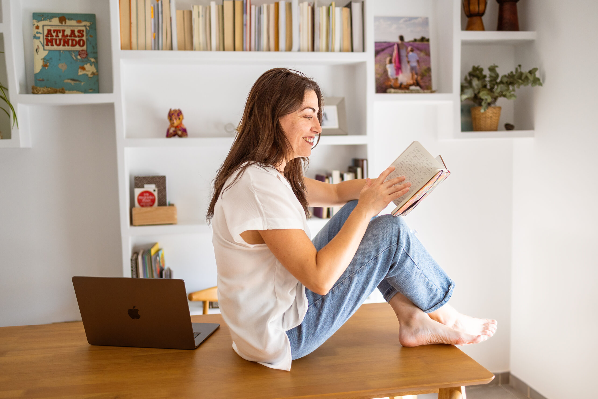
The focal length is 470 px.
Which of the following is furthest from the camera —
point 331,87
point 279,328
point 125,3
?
point 331,87

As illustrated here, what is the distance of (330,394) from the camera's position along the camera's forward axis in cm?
125

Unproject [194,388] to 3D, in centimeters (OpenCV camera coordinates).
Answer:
(-29, 52, 129)

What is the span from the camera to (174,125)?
236 centimetres

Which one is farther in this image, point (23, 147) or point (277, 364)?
point (23, 147)

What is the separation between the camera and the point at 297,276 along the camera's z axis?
130 cm

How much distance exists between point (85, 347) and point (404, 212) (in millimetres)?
1161

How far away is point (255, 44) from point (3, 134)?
4.42ft

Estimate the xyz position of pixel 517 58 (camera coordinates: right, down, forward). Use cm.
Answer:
(126, -81, 271)

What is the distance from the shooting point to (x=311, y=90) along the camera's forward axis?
1.49 meters

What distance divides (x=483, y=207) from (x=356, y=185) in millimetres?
1315

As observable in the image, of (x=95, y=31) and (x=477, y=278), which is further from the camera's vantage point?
(x=477, y=278)

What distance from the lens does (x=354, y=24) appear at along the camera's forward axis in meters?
2.42

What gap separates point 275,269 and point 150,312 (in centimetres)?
45

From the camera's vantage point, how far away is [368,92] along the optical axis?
2.44m

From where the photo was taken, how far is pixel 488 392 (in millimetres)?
2729

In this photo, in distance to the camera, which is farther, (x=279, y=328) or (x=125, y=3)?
(x=125, y=3)

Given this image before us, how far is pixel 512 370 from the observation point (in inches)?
112

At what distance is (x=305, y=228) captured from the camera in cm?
139

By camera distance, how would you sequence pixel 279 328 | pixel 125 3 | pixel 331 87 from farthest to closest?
pixel 331 87, pixel 125 3, pixel 279 328

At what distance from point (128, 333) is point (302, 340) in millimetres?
594

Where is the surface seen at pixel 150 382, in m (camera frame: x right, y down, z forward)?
(-0.42, 0.51, 1.33)

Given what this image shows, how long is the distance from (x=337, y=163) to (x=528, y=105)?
111 cm
